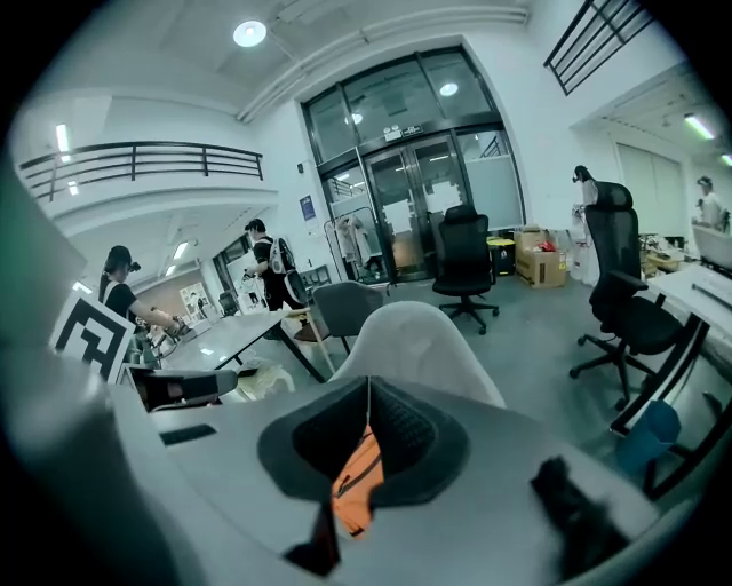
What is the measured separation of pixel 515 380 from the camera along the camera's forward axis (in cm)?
85.6

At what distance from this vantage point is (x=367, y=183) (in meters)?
2.799

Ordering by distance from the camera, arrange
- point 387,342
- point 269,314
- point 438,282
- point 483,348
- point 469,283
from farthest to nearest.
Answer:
point 438,282 > point 469,283 > point 483,348 > point 269,314 > point 387,342

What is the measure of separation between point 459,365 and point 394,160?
10.826ft

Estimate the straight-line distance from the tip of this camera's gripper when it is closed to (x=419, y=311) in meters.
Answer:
0.379

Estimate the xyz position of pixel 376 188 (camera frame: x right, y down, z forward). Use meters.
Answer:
(0.098, -1.905, 2.834)

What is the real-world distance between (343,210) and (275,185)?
1657 mm

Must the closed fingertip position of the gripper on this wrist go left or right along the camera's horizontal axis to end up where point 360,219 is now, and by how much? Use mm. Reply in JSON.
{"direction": "left", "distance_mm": 184}

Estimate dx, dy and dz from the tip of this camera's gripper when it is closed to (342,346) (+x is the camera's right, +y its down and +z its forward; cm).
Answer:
(-30.0, 50.4, 167.2)

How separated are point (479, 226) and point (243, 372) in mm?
2301

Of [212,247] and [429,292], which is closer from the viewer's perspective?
[429,292]

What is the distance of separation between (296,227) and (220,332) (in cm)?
291.7

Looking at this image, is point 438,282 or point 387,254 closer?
point 438,282

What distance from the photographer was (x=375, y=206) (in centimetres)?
293.4

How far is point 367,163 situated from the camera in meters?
2.692

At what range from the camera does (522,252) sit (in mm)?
1966

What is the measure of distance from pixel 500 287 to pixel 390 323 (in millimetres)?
2319

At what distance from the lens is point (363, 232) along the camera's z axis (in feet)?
9.513

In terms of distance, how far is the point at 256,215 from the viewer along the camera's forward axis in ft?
11.514

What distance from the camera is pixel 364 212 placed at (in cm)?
291.5

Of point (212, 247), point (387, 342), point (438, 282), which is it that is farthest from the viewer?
point (212, 247)

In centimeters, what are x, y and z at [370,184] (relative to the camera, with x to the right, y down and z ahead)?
(-2.6, -196.8, 281.9)

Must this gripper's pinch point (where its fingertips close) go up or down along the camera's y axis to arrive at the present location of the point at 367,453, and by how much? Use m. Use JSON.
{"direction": "down", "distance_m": 0.343}

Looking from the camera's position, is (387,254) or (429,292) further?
(387,254)

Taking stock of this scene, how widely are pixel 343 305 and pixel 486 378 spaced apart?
794 millimetres

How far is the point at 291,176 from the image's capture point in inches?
114.12

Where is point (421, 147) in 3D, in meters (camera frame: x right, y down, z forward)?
(0.837, -2.458, 2.322)
